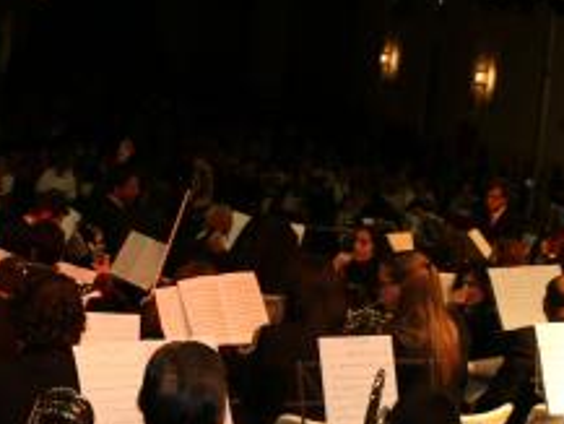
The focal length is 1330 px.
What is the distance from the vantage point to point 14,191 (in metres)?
11.6

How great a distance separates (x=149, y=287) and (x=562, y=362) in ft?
9.25

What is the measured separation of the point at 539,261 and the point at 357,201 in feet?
13.0

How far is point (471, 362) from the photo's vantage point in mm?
8087

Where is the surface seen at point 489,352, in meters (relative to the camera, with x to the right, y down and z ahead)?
(1.30, 0.88, 8.56)

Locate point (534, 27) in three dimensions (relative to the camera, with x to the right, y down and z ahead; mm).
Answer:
(3306, -2438, 17744)

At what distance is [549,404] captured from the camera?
18.8ft

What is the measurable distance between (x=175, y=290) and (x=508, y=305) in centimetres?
204

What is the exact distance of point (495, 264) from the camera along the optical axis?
8.71 meters

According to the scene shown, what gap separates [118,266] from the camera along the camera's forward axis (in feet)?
26.2

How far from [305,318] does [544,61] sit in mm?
11751

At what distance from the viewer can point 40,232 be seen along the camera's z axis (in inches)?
321

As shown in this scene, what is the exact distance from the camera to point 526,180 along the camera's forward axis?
646 inches

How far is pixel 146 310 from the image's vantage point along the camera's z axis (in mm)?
7061

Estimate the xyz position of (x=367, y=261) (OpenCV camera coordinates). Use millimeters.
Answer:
(595, 342, 9451)

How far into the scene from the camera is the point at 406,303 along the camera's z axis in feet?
20.5

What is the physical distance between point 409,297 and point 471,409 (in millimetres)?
1405
